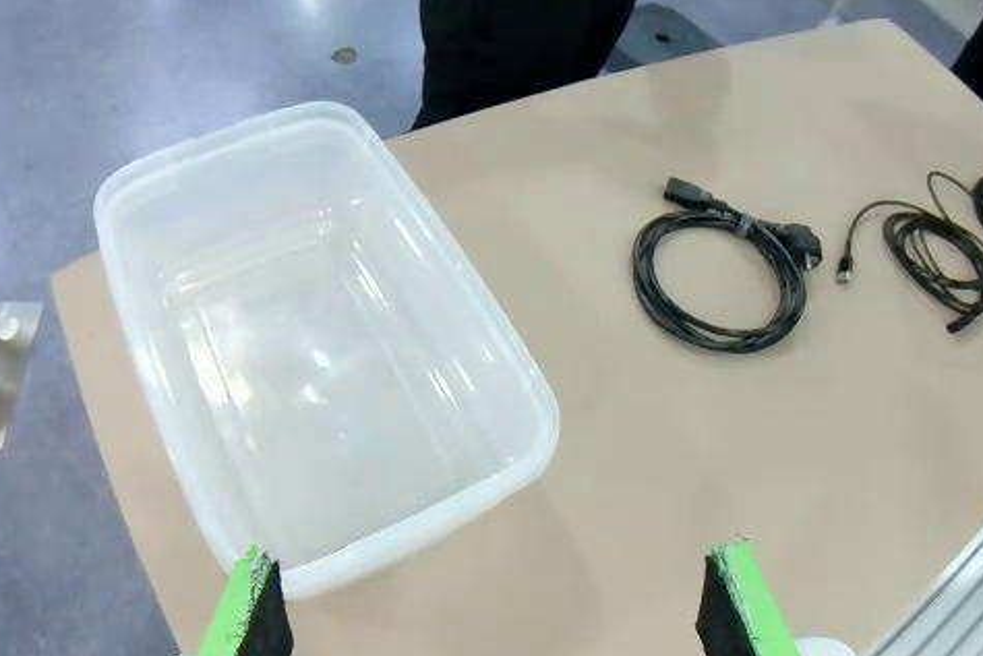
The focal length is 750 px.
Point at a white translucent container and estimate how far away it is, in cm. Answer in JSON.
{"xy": [346, 396], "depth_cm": 53.4}
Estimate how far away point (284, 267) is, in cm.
57.9
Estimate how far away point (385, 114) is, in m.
1.98
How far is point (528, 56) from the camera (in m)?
0.95
